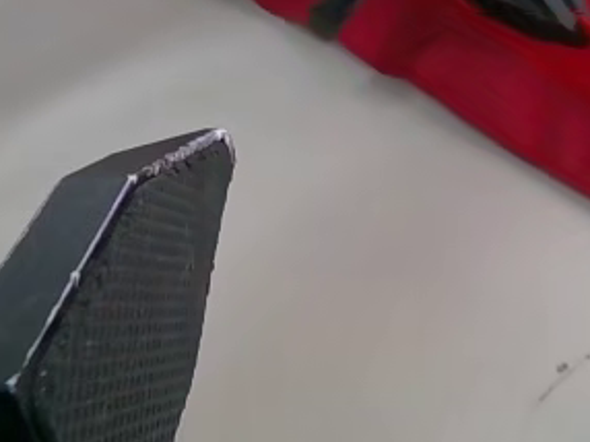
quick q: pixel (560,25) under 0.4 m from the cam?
Yes.

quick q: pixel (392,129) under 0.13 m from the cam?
No.

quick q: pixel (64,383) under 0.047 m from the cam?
No.

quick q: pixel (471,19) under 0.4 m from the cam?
Yes.

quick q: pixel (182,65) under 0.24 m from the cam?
No.

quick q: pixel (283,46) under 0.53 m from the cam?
Yes.

